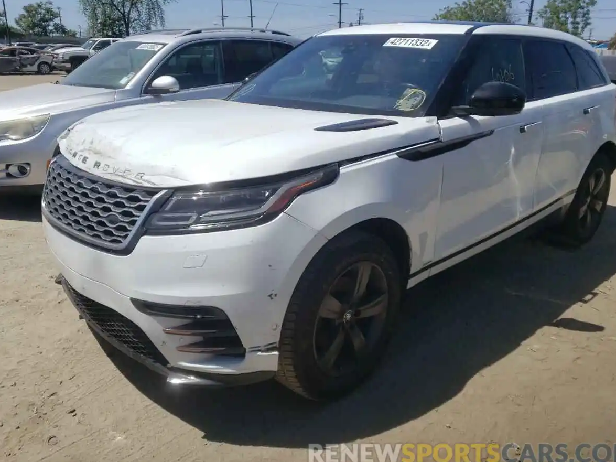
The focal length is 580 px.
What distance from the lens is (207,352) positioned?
95.5 inches

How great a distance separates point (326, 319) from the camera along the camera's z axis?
8.94ft

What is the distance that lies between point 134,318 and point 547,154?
3.07 meters

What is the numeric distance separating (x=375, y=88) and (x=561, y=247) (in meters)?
2.69

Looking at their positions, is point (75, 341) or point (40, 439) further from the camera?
point (75, 341)

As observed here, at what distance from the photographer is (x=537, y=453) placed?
261cm

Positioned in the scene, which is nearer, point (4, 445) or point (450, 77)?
point (4, 445)

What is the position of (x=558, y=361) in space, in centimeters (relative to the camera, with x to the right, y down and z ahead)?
(144, 75, 334)

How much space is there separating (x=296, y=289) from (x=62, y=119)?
4053 mm

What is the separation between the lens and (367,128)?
2855 millimetres

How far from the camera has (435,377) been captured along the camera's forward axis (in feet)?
10.3

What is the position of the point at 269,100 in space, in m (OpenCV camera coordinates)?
(-0.25, -0.83, 3.74)

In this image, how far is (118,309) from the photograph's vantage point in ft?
8.14

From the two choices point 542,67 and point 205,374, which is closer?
point 205,374

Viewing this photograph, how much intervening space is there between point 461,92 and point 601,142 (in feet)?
7.13

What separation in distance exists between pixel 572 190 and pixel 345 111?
7.89 ft

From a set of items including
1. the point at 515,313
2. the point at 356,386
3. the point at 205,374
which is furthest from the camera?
the point at 515,313

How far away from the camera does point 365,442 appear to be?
263 centimetres

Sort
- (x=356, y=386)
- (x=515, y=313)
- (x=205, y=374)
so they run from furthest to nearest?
(x=515, y=313), (x=356, y=386), (x=205, y=374)

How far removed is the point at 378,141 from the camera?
278 cm

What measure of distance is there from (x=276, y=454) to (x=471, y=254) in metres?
1.80

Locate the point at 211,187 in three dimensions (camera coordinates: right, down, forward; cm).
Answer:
(-38, -17, 233)

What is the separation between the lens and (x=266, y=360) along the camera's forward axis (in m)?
2.45
